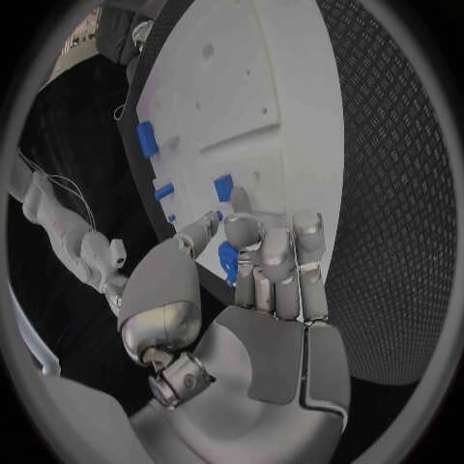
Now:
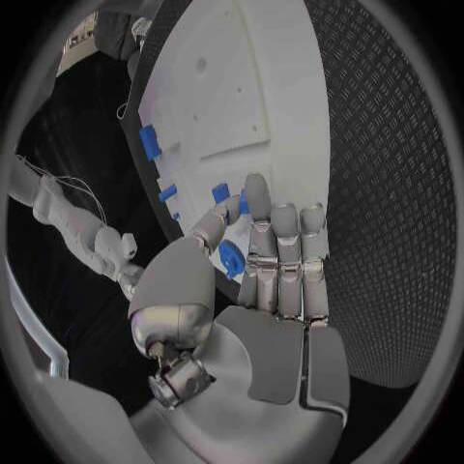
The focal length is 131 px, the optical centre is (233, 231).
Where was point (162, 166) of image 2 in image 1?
[159, 164]
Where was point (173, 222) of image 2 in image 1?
[168, 225]
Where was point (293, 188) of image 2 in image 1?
[304, 174]
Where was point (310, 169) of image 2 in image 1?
[323, 153]
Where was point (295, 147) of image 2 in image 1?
[307, 130]
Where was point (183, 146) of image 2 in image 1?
[182, 139]
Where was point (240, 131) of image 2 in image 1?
[248, 115]
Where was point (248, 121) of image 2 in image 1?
[258, 104]
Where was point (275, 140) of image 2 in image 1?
[285, 123]
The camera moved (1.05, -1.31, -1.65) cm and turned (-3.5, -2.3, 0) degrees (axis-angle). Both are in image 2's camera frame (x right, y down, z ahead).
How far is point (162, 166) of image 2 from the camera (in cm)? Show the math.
In image 1: (159, 164)
Lens distortion: too large to triangulate
Depth by eye ≈ 27.9 cm
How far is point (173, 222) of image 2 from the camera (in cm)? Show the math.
In image 1: (168, 225)
Lens distortion: small
Corrected for the turn = (168, 225) rotated by (3.5, 2.3, 0) degrees = (174, 217)
Disparity in y = 217 - 222 = -5 px, too small to triangulate
Depth by eye ≈ 44.5 cm
